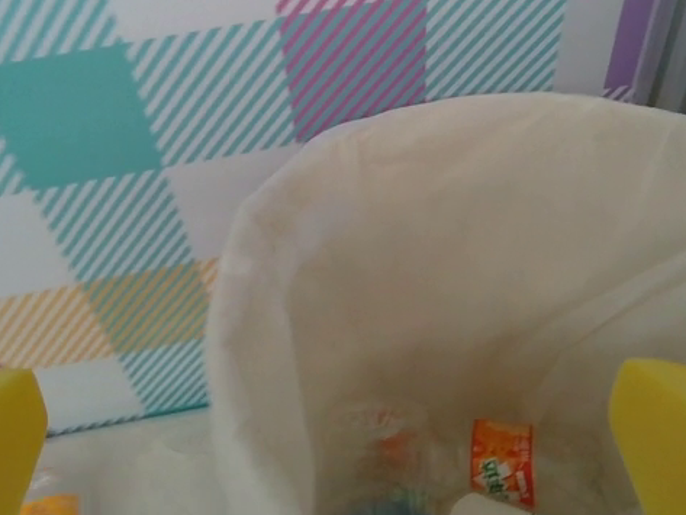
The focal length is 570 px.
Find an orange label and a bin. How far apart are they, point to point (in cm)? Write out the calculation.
Orange label: pixel (499, 462), depth: about 39.2 cm
Bin: pixel (438, 266), depth: about 37.4 cm
Difference across the image: about 14.7 cm
Depth difference = 39.2 - 37.4 = 1.8 cm
Total distance = sqrt(difference across the image^2 + depth difference^2) = sqrt(14.7^2 + 1.8^2) = 14.8 cm
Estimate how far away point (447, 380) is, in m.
0.427
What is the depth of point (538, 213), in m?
0.341
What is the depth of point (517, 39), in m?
0.355
